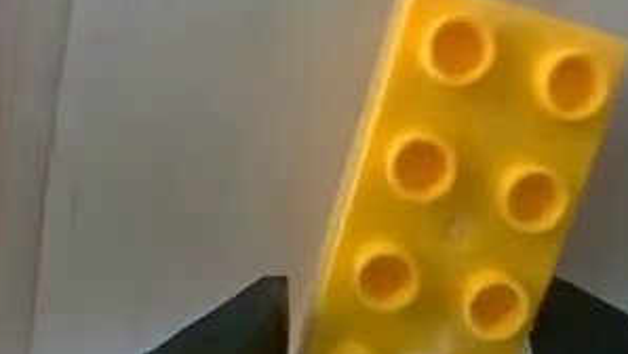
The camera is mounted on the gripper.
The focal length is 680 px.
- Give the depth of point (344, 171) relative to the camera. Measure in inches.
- approximately 4.4 in
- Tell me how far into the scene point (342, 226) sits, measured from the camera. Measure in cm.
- approximately 9.1 cm
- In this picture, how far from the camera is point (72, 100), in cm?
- approximately 11.1 cm
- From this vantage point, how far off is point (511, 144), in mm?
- approximately 88 mm
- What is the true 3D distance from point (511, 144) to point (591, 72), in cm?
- approximately 1.4 cm
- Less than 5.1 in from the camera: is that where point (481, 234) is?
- yep
